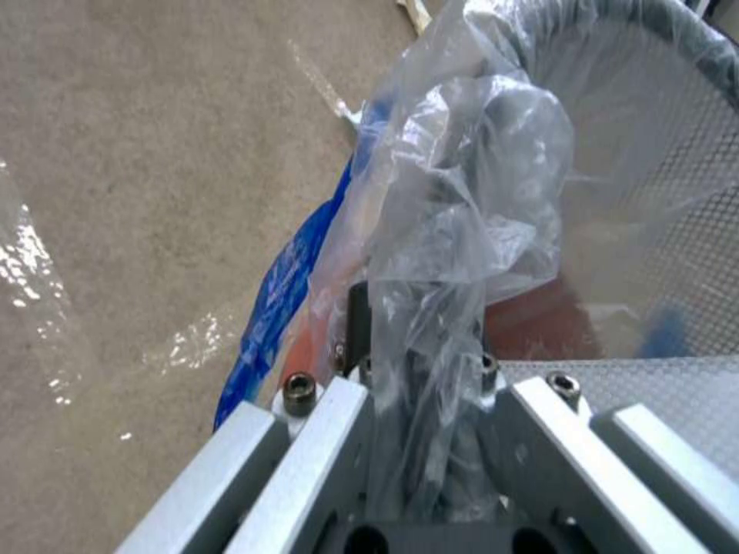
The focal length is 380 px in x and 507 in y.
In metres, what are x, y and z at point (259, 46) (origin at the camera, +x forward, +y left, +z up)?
(0.771, 0.231, 0.356)

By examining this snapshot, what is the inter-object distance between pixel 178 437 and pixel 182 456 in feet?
0.052

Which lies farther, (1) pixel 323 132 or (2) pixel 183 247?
(1) pixel 323 132

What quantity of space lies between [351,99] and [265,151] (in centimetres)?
25.8

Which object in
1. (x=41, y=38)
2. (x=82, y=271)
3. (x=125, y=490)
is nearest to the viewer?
(x=125, y=490)

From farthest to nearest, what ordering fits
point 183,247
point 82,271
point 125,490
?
point 183,247, point 82,271, point 125,490

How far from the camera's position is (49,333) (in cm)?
39.1

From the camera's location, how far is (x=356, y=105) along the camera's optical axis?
32.23 inches

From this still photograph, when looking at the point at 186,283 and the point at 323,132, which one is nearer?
the point at 186,283

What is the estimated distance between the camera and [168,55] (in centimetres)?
65.0

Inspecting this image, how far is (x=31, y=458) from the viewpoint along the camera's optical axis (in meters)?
0.342

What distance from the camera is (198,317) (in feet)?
1.520

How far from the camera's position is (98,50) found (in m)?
0.589

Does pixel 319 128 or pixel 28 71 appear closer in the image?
pixel 28 71

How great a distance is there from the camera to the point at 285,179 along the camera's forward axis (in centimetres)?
62.9

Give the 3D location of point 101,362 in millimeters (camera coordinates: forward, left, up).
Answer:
(399, 290, -69)

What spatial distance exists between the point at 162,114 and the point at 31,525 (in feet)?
1.451

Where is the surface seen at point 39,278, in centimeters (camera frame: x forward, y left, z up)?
(41.0, 36.8, -0.2)

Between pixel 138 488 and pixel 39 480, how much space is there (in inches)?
3.16

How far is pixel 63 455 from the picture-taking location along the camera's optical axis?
35.1cm

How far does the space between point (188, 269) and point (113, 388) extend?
13.9 centimetres

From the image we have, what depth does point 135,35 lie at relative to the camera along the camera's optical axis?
639 mm

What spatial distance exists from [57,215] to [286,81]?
440 millimetres
